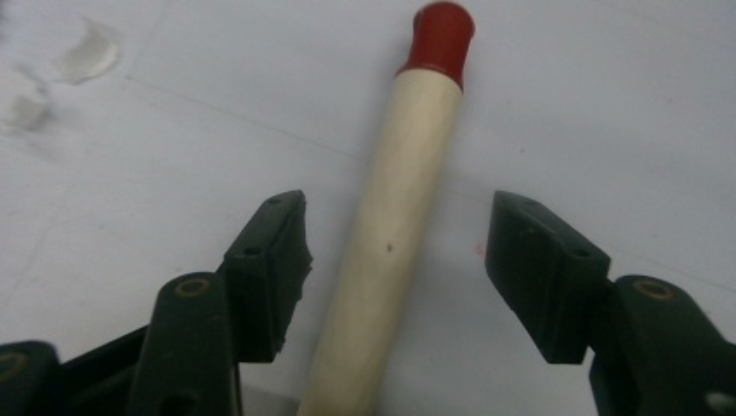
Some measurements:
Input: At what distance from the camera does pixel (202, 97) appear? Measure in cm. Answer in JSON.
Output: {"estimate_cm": 14.0}
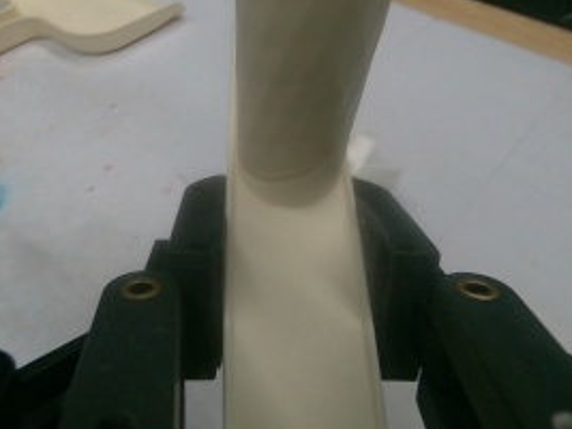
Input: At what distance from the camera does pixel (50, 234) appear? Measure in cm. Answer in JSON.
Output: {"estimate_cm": 24.5}
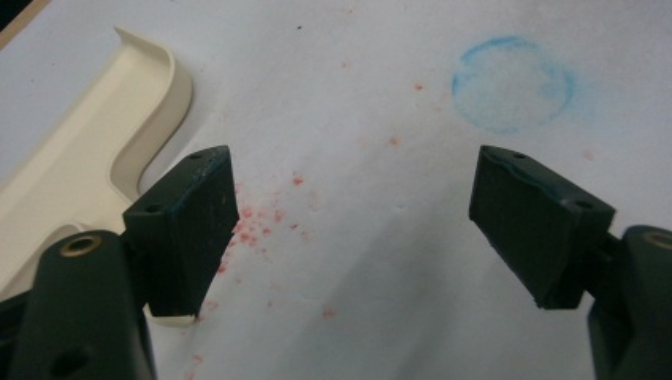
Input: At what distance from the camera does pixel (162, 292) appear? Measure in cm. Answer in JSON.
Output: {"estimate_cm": 7.7}
